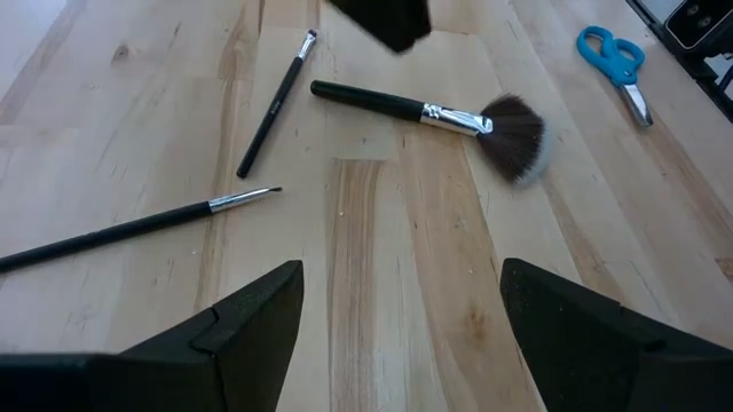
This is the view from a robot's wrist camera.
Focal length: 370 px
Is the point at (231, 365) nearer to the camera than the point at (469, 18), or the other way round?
The point at (231, 365).

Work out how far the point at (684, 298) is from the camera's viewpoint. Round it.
19 cm.

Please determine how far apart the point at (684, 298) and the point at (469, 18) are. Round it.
26 cm.

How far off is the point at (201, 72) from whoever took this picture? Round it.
23 cm.

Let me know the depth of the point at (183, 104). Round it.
21 cm.

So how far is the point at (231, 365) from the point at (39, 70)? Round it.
25 cm.

